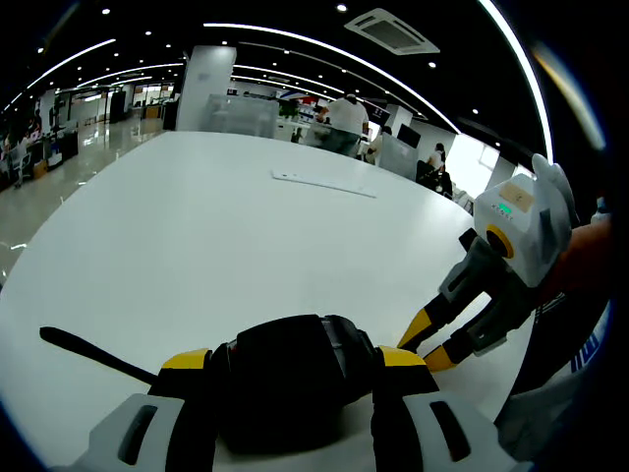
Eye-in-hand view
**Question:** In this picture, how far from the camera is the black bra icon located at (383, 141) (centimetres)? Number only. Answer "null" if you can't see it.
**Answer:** null

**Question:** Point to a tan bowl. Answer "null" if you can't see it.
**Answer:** null

